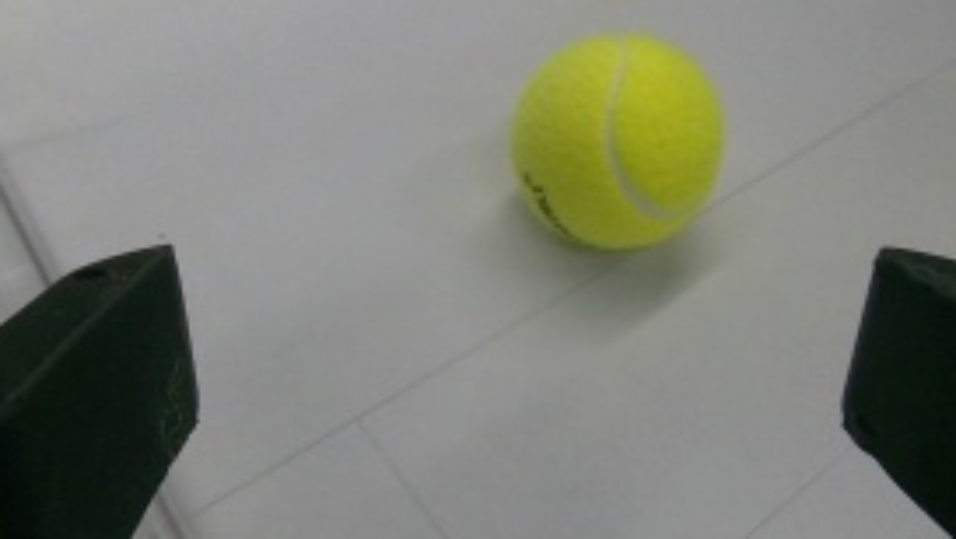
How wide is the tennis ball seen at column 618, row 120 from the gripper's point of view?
6.2 centimeters

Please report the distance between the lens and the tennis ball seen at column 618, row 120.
21.2 centimeters

